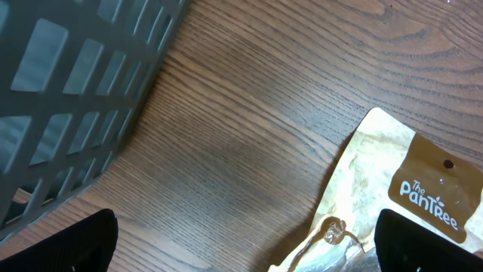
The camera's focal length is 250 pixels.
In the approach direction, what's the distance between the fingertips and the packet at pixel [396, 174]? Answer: about 96 mm
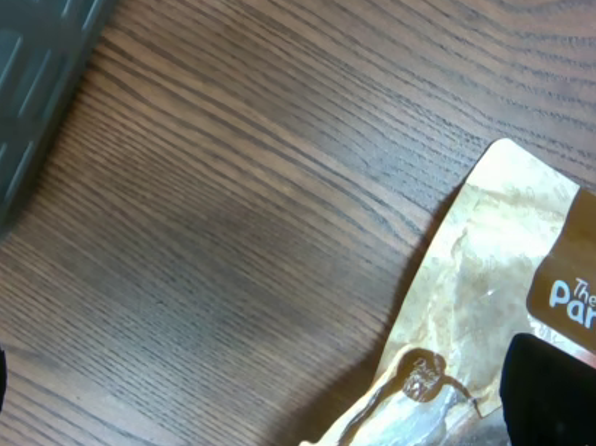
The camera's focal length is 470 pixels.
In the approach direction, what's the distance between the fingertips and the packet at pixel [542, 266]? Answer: about 94 mm
